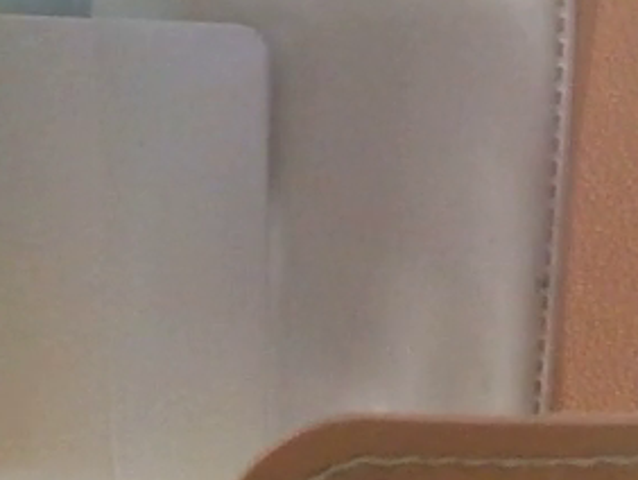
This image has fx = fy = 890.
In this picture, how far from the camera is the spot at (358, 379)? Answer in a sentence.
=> I'd estimate 9.1 cm.
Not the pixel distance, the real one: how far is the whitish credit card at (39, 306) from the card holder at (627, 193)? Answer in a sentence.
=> They're about 6.4 cm apart.
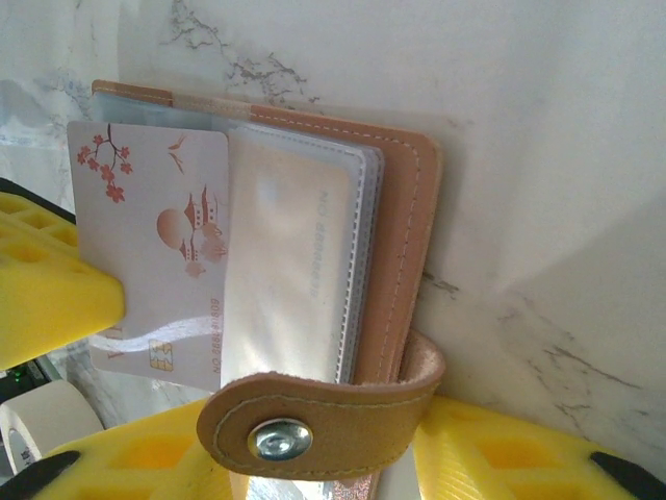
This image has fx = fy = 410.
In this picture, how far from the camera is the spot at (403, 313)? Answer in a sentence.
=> I'd estimate 8.5 cm.
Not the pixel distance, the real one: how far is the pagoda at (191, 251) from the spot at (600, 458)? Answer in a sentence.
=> They're about 10.7 cm apart.
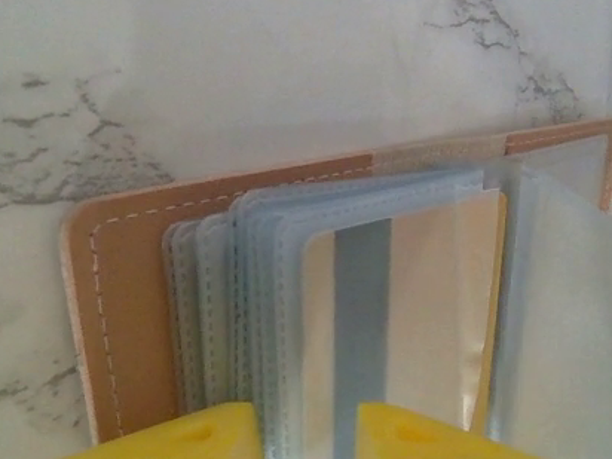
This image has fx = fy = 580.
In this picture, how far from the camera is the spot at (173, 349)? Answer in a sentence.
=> I'd estimate 8.8 cm.
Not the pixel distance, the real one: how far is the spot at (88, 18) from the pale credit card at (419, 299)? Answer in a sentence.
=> They're about 7.2 cm apart.
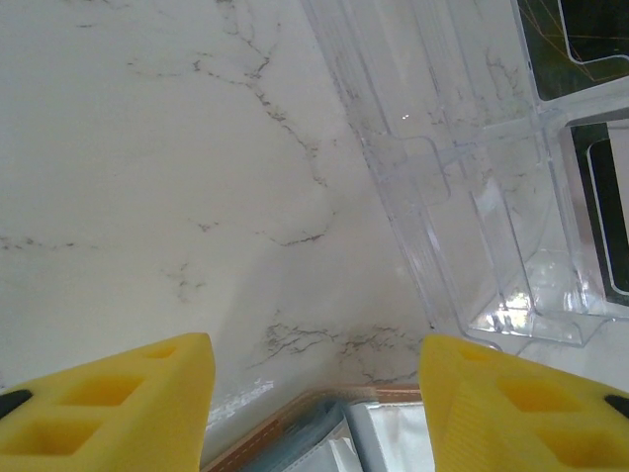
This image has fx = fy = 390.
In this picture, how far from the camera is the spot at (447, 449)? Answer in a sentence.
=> I'd estimate 7.7 cm.
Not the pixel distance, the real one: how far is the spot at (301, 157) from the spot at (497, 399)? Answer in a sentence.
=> They're about 10.5 cm apart.
